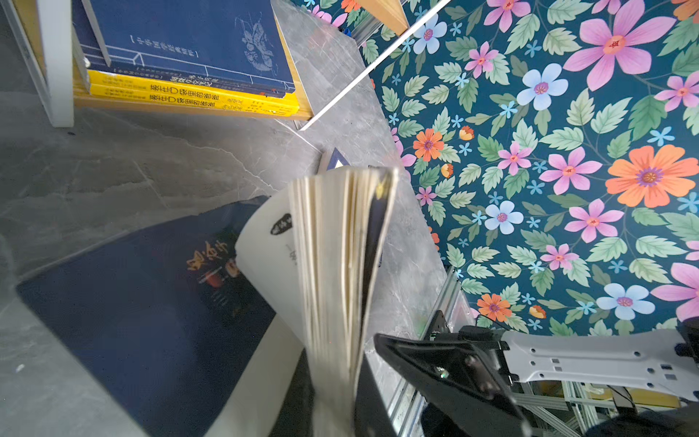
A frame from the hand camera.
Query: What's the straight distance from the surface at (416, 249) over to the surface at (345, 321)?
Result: Just about 59 centimetres.
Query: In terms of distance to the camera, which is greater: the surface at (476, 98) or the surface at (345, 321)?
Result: The surface at (476, 98), by depth.
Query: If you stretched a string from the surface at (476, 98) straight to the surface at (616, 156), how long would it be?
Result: They're about 31 centimetres apart.
